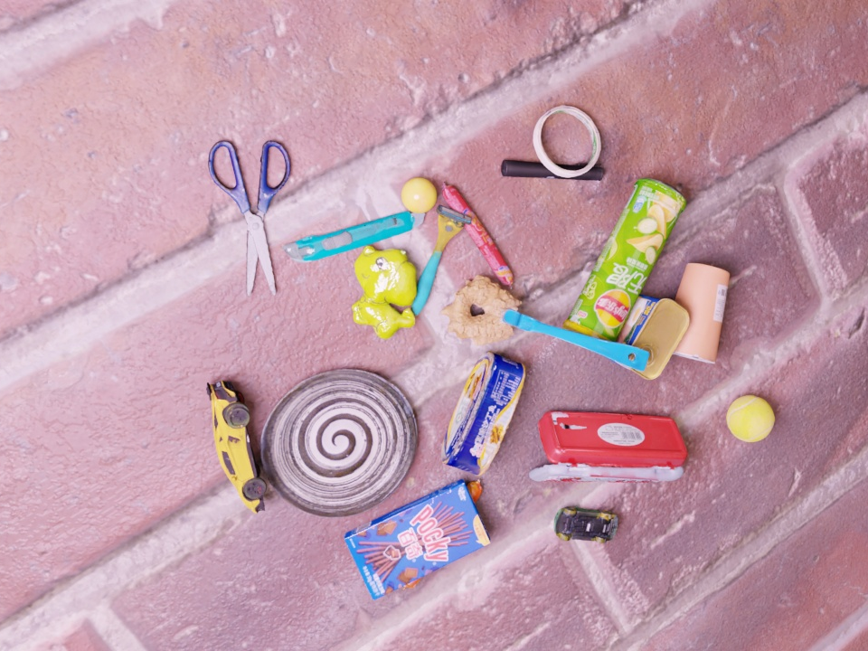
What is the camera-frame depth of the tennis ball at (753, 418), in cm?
116.9
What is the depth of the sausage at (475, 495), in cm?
103.8
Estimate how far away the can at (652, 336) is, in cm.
106.7
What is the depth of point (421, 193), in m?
0.926
